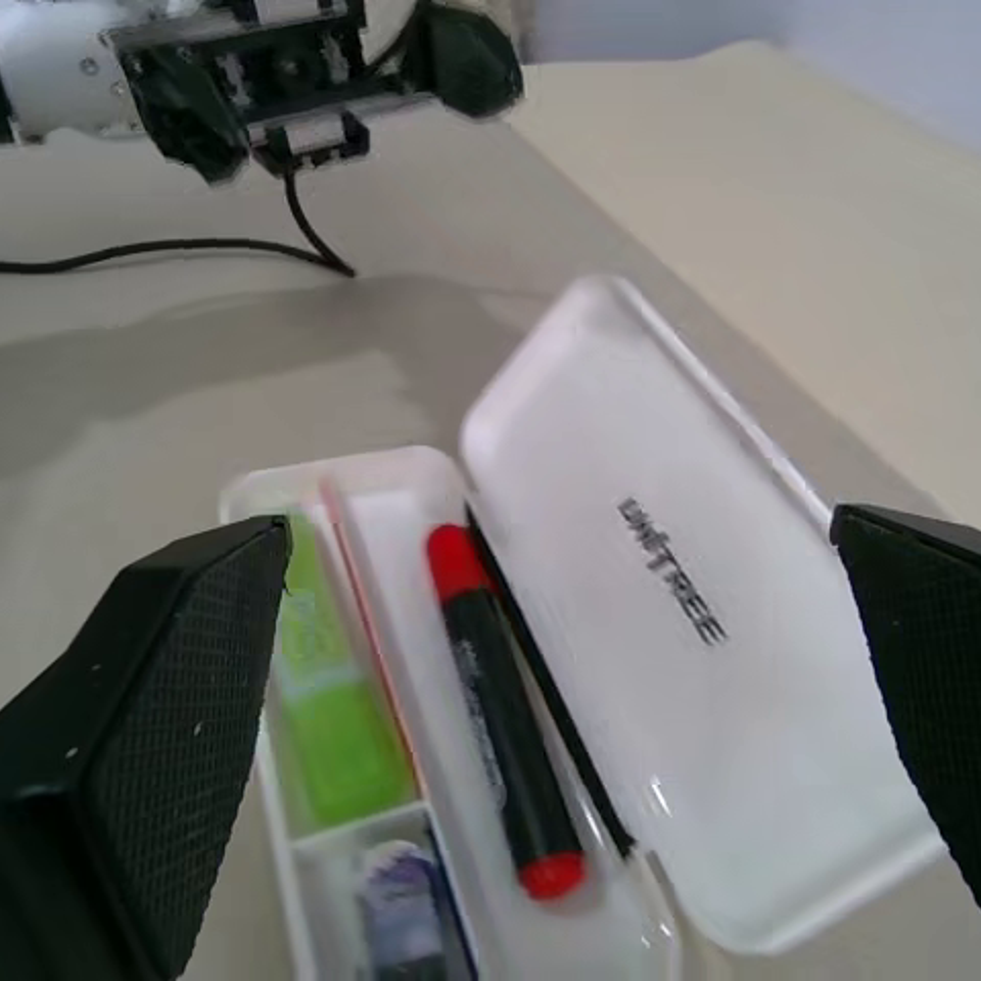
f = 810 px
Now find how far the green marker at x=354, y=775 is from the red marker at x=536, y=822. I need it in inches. 2.1 in
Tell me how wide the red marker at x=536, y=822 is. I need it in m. 0.017 m
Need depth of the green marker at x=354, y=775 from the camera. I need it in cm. 22.8 cm
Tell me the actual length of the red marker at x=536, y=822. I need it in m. 0.126 m
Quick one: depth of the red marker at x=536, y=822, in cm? 21.6 cm
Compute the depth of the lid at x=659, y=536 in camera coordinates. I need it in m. 0.247 m
